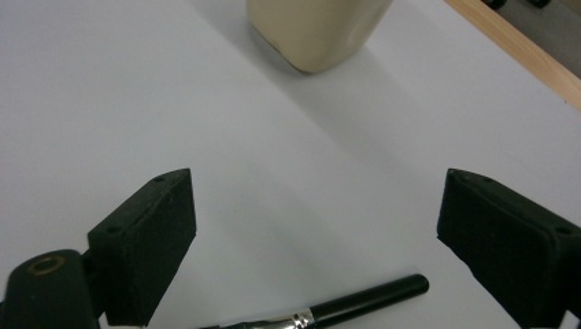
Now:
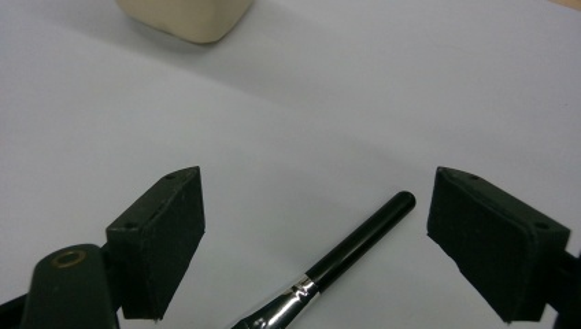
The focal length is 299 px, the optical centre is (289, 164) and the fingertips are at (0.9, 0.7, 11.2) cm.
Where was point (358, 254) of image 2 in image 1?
[360, 312]
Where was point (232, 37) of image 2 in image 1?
[327, 74]
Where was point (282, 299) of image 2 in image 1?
[282, 322]
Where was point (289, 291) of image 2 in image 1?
[290, 317]
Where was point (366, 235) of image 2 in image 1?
[373, 298]
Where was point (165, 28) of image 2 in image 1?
[276, 45]
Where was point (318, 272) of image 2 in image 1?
[321, 312]
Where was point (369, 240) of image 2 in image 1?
[373, 304]
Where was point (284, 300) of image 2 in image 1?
[283, 323]
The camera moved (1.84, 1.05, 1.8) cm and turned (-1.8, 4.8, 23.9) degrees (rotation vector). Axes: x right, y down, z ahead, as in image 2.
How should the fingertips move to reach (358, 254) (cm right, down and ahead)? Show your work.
In image 1: (360, 312)
Lens distortion: small
Corrected for the turn = (360, 312) rotated by (1.8, -4.8, -23.9) degrees = (384, 263)
Disparity in x = 384 - 358 = 26 px
Pixels from centre = 384 - 289 = 95 px
Depth = (focal length * move right - pixels from centre * move ahead) / disparity = (299 * 1.84 - 95 * 1.8) / 26 = (550.16 - 171) / 26 = 379.16 / 26 = 14.6 cm
Right of the camera = (x - centre x) * depth / focal length = (358 - 289) * 14.6 / 299 = 3.4 cm
Down from the camera = (y - centre y) * depth / focal length = (254 - 164) * 14.6 / 299 = 4.4 cm
Offset = (right, down, depth) - fingertips = (3.4, 4.4, 14.6) - (0.9, 0.7, 11.2) = (2.5, 3.7, 3.4) cm
Would closing now pinch that exact spot? no
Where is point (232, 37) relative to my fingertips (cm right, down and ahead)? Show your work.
In image 1: (327, 74)
Lens distortion: small
Corrected for the turn = (327, 74) rotated by (1.8, -4.8, -23.9) degrees = (261, 61)
Disparity in x = 261 - 232 = 29 px
Pixels from centre = 261 - 289 = -28 px
Depth = (focal length * move right - pixels from centre * move ahead) / disparity = (299 * 1.84 - (-28) * 1.8) / 29 = (550.16 - (-50.4)) / 29 = 600.56 / 29 = 20.7 cm
Right of the camera = (x - centre x) * depth / focal length = (232 - 289) * 20.7 / 299 = -3.9 cm
Down from the camera = (y - centre y) * depth / focal length = (37 - 164) * 20.7 / 299 = -8.8 cm
Offset = (right, down, depth) - fingertips = (-3.9, -8.8, 20.7) - (0.9, 0.7, 11.2) = (-4.8, -9.5, 9.5) cm
Would closing now pinch that exact spot? no
